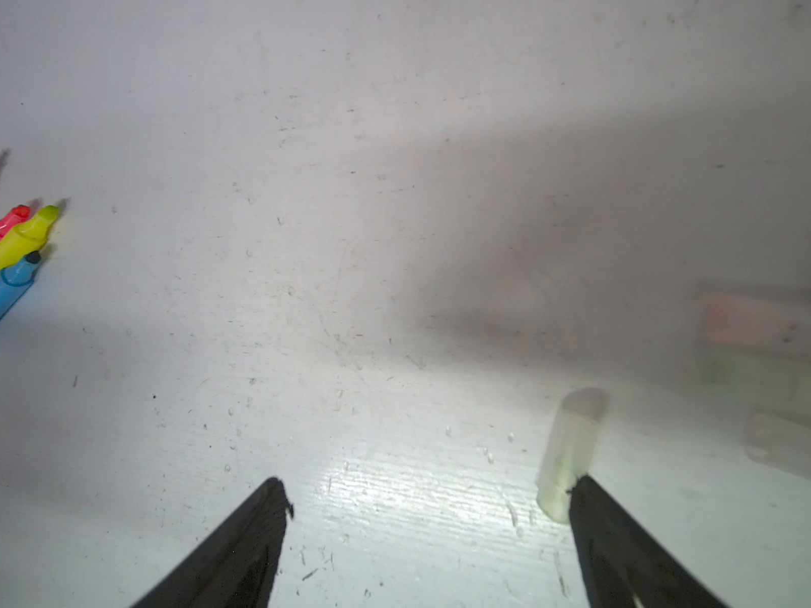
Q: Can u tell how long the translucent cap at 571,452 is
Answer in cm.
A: Maybe 5.3 centimetres.
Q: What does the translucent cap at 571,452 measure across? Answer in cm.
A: Around 1.8 centimetres across.
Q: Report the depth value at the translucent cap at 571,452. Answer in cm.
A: 13.7 centimetres or so.
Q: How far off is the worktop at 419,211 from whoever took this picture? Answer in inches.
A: Roughly 6.0 inches.
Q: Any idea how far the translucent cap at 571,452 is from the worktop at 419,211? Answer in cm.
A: About 11.4 centimetres.
